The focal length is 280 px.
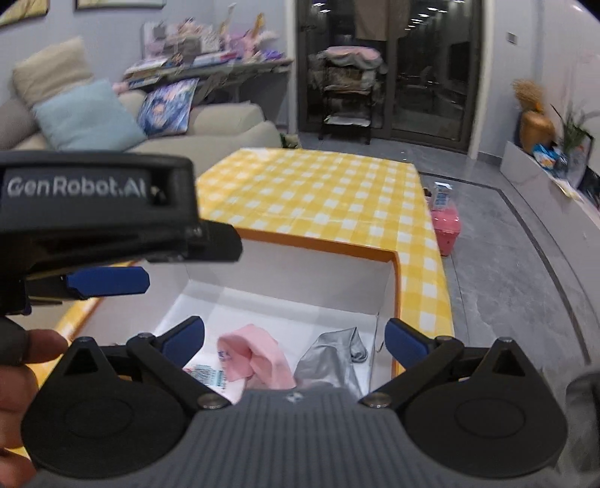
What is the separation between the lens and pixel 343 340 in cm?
32.0

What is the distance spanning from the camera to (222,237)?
0.365ft

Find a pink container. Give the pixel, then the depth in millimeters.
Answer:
[446, 229], 995 millimeters

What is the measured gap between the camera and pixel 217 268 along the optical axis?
1.271 feet

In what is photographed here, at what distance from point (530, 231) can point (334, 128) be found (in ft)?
5.821

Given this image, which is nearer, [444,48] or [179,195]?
[179,195]

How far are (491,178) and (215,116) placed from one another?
201.8 centimetres

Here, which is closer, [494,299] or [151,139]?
[494,299]

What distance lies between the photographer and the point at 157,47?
1315mm

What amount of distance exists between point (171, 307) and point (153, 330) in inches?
1.93

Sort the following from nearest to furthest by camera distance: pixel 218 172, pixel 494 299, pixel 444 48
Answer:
pixel 218 172
pixel 494 299
pixel 444 48

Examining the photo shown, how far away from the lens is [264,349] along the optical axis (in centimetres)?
24.9

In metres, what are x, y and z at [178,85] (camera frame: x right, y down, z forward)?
(-0.586, -0.835, 1.140)

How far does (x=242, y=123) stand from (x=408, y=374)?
1.298 meters

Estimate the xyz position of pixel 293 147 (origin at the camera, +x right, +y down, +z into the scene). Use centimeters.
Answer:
(-1.0, -54.8, 139.5)

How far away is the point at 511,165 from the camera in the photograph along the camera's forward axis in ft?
5.612

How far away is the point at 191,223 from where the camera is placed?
0.217 ft

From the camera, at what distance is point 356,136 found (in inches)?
90.80
